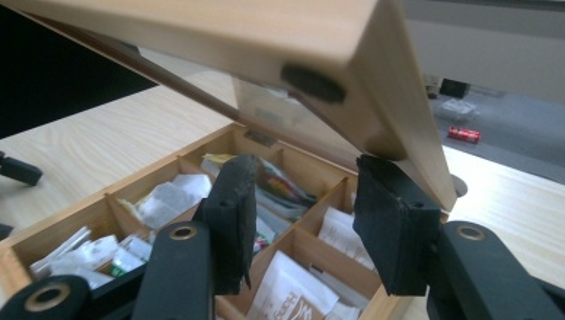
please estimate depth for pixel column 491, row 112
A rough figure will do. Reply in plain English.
The range from the camera to pixel column 491, row 112 is 182 centimetres.
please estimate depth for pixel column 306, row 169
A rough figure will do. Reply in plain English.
The range from the camera to pixel column 306, row 169 is 29 centimetres.
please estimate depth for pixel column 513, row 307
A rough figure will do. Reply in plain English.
The range from the camera to pixel column 513, row 307 is 5 centimetres.
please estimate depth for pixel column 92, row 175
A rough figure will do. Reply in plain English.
The range from the camera to pixel column 92, row 175 is 39 centimetres.
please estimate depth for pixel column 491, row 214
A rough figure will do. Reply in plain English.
The range from the camera to pixel column 491, row 214 is 33 centimetres.
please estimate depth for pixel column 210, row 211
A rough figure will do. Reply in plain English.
The range from the camera to pixel column 210, row 211 is 7 centimetres.
